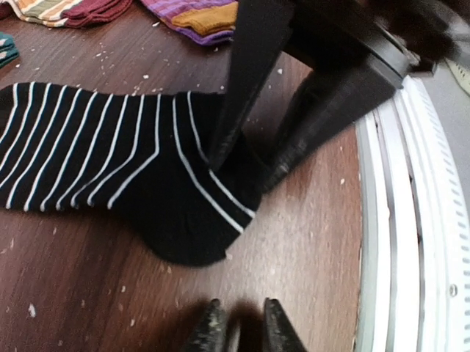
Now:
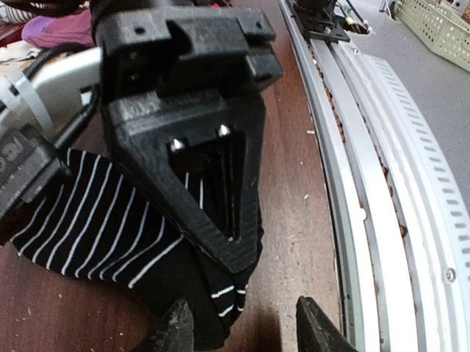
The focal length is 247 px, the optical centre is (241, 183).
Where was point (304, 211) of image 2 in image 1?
[339, 196]
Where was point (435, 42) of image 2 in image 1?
[466, 77]
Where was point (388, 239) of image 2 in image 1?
[407, 243]
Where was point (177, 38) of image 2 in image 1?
moved
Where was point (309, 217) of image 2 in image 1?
[343, 203]
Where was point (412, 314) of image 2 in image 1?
[416, 320]
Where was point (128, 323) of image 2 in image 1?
[135, 279]
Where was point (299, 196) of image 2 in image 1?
[336, 181]
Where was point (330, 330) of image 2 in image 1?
on the gripper
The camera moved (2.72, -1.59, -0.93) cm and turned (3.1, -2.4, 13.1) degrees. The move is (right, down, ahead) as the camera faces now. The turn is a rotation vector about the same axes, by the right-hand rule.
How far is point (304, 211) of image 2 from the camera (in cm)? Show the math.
Match in image 1: (339, 196)
Lens distortion: too large to triangulate
Estimated depth ≈ 14.7 cm
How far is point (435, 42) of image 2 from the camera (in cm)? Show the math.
Match in image 1: (466, 77)
Lens distortion: too large to triangulate
Estimated depth ≈ 32.6 cm
